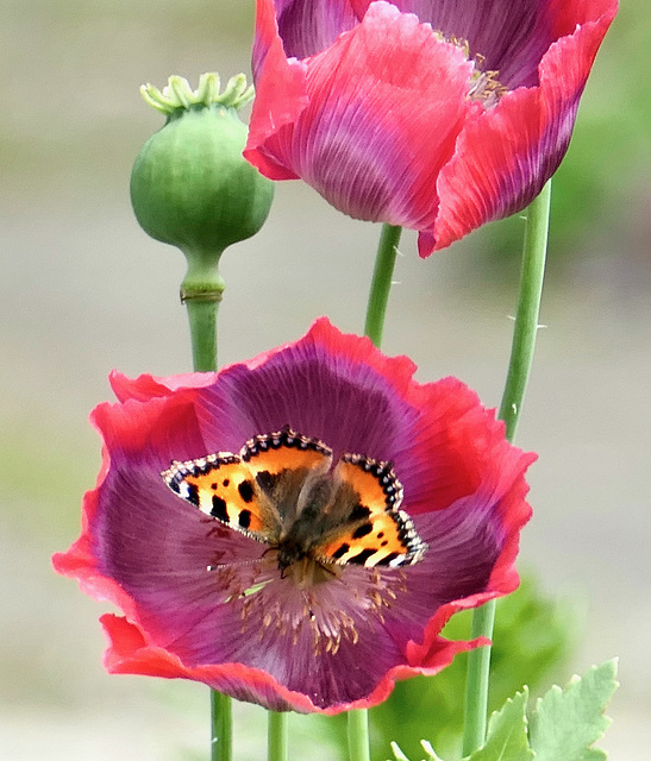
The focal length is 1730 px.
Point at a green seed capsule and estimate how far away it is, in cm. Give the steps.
Position in the image: (200, 169)
Edges: (202, 76), (205, 259)
Apparent span = sqrt((205 - 202)^2 + (259 - 76)^2) = 183 px
True span: about 3.4 cm
Depth = focal length * true span / apparent span = 1730 * 3.4 / 183 = 32.1 cm
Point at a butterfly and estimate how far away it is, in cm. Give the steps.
Position in the image: (302, 502)
Edges: (171, 464), (426, 545)
Apparent span = sqrt((426 - 171)^2 + (545 - 464)^2) = 268 px
True span: about 5.1 cm
Depth = focal length * true span / apparent span = 1730 * 5.1 / 268 = 32.9 cm
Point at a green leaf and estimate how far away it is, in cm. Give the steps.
Position in the image: (574, 717)
Edges: (543, 760), (615, 660)
Apparent span = sqrt((615 - 543)^2 + (760 - 660)^2) = 123 px
True span: about 2.4 cm
Depth = focal length * true span / apparent span = 1730 * 2.4 / 123 = 33.8 cm
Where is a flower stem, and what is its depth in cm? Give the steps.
Position in the image: (511, 422)
Edges: (468, 750), (549, 184)
Apparent span = sqrt((549 - 468)^2 + (750 - 184)^2) = 572 px
True span: about 11.0 cm
Depth = focal length * true span / apparent span = 1730 * 11.0 / 572 = 33.3 cm
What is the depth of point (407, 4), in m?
0.35
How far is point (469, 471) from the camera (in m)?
0.33
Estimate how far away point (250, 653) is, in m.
0.34
